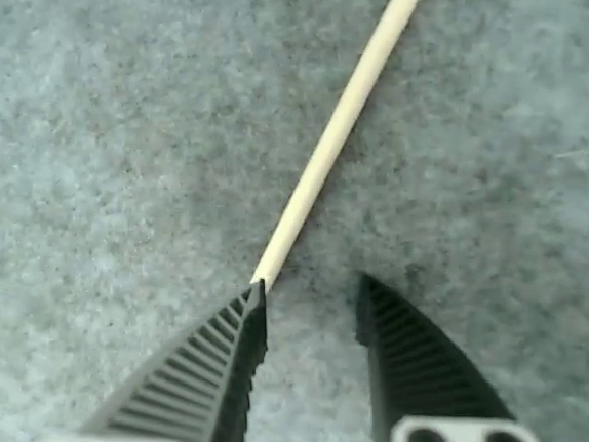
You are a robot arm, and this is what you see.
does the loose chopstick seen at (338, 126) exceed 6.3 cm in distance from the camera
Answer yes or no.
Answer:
Yes
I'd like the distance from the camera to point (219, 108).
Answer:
Approx. 11.6 cm
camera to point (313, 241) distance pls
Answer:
Approx. 11.5 cm
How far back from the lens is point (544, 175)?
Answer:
Approx. 10.1 cm
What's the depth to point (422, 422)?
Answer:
Approx. 7.3 cm
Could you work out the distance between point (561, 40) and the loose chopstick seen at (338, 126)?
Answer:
Approx. 5.0 cm
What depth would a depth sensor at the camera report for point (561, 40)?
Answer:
Approx. 9.7 cm
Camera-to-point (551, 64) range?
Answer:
Approx. 9.8 cm
